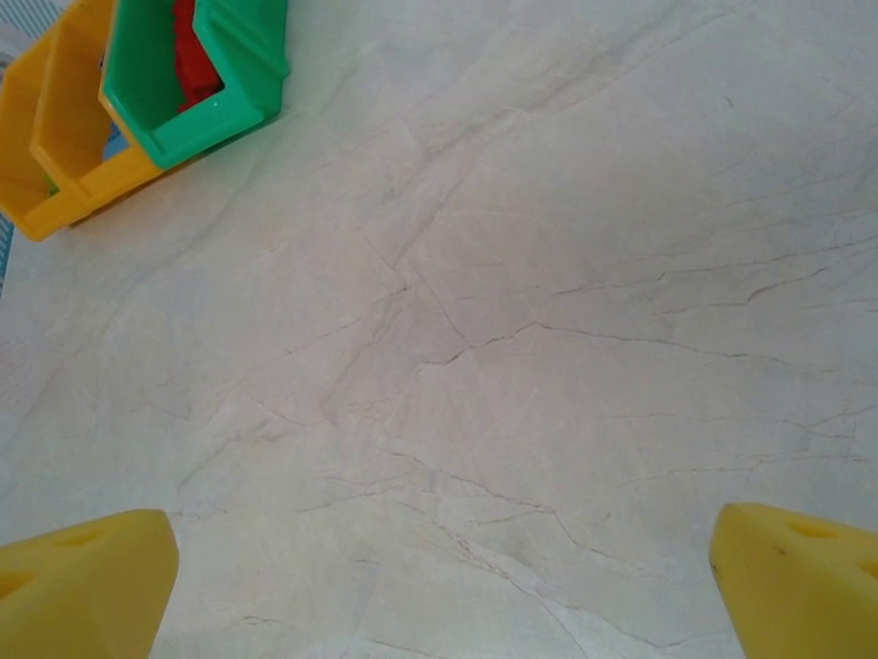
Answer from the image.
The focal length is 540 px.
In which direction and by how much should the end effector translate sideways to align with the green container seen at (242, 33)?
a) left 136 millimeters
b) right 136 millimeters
a
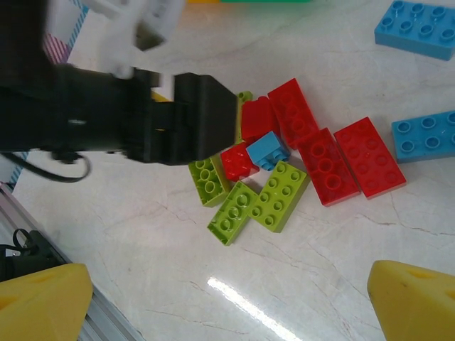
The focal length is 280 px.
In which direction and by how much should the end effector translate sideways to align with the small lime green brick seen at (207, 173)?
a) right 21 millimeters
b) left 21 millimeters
b
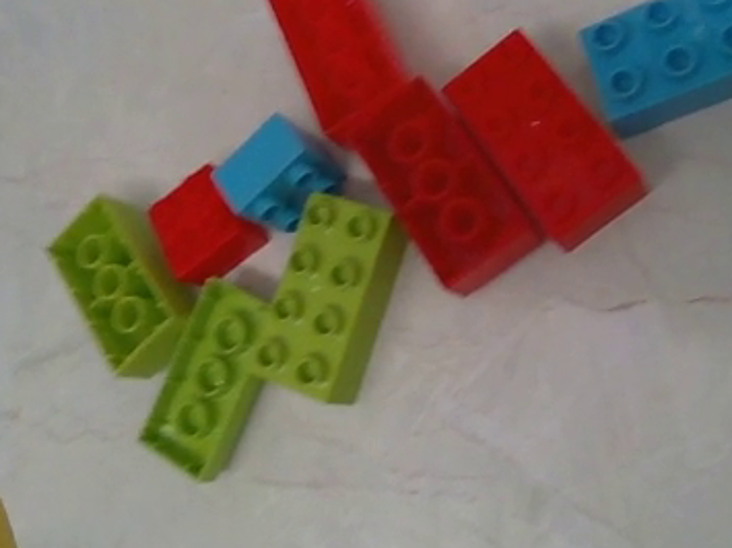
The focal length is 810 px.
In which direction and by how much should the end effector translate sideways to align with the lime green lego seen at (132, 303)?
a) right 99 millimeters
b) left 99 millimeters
b
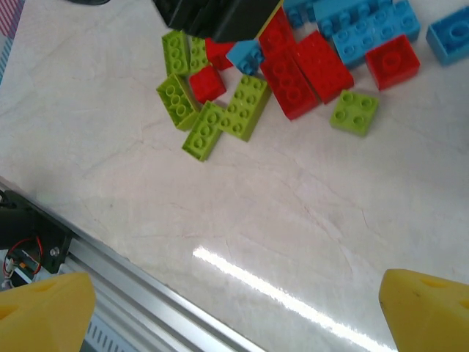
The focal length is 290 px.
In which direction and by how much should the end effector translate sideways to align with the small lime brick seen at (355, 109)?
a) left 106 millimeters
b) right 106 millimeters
b
